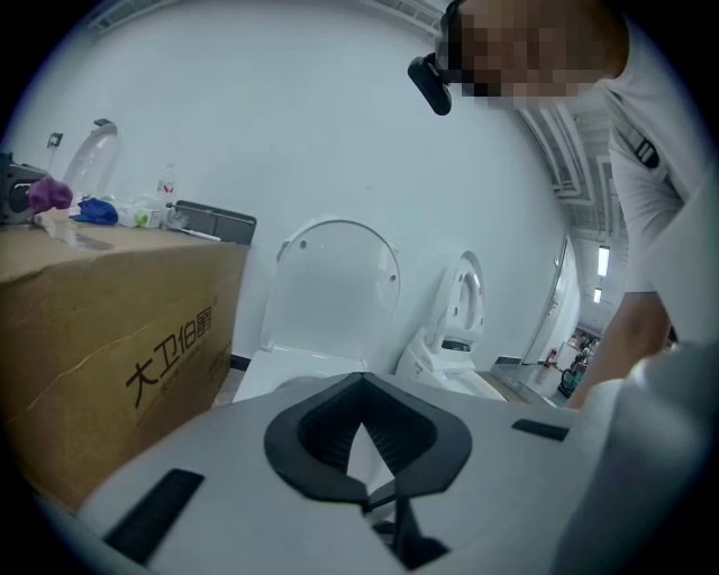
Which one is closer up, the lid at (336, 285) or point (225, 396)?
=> lid at (336, 285)
